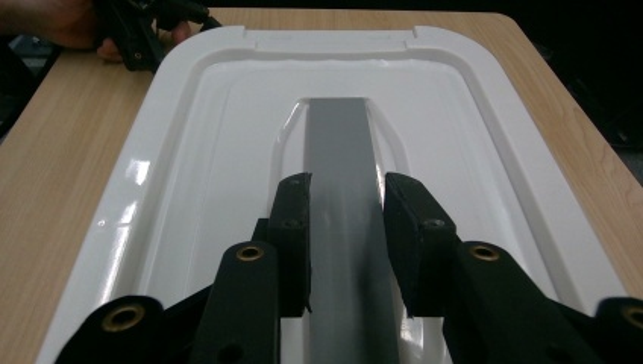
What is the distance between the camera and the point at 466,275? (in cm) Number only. 6.5
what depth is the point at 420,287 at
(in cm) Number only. 7.7
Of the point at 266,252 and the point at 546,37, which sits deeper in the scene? point at 546,37
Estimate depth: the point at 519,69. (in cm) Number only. 41.0
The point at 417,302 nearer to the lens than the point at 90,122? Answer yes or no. Yes.
